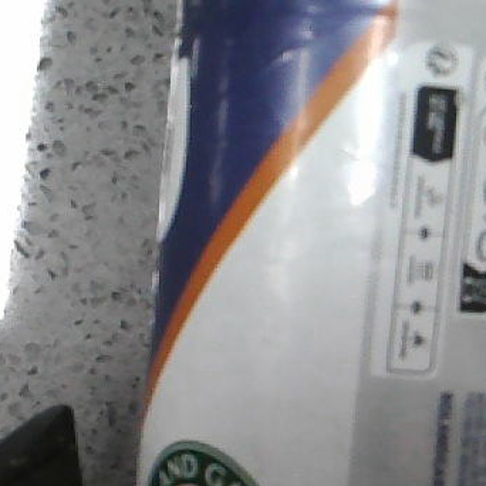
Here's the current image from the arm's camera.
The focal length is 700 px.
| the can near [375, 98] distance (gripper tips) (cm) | 5.8 |
